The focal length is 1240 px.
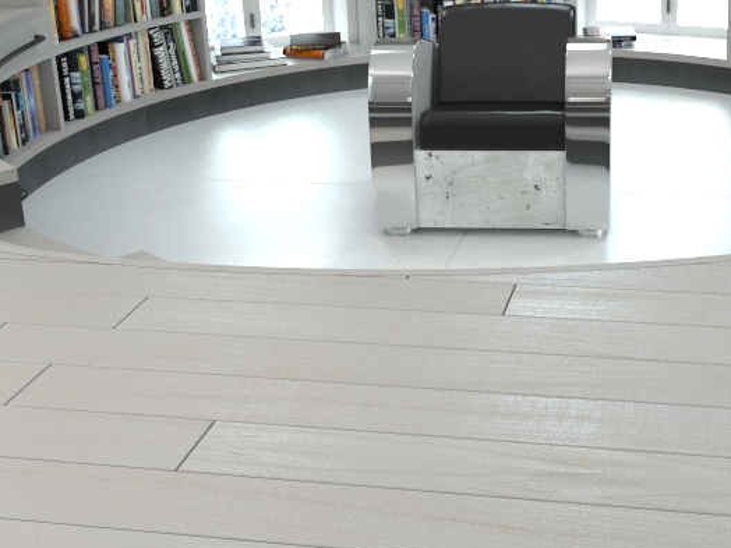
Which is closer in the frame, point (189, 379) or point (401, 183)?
point (189, 379)

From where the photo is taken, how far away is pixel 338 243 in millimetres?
4322

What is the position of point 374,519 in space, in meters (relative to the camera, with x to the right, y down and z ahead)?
(0.01, 0.29, 1.49)

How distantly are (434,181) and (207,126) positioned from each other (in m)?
1.93

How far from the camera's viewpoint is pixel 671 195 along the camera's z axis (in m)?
4.58

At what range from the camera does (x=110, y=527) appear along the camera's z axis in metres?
1.52

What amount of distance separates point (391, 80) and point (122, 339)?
2.31 metres

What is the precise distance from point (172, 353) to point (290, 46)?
4.51 m

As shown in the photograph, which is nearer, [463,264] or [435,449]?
[435,449]

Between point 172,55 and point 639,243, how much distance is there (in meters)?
2.65

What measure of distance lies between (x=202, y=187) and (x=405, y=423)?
3413mm

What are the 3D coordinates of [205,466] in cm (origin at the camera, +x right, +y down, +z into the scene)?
(-20, 24, 163)

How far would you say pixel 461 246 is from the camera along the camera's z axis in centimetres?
422

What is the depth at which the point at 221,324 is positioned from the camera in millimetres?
2044

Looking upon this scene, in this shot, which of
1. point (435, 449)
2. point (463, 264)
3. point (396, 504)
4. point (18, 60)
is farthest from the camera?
point (18, 60)

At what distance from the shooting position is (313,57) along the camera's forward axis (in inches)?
248

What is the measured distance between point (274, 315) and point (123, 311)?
26cm

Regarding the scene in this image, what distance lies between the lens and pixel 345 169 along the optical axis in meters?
5.11

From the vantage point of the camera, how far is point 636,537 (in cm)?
141

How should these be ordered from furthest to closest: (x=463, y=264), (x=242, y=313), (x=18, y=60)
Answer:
(x=18, y=60)
(x=463, y=264)
(x=242, y=313)

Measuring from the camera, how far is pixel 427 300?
6.81 feet

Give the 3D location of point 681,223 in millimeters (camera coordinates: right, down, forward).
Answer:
(1116, -175, 4292)

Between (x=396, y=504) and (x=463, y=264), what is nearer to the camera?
(x=396, y=504)
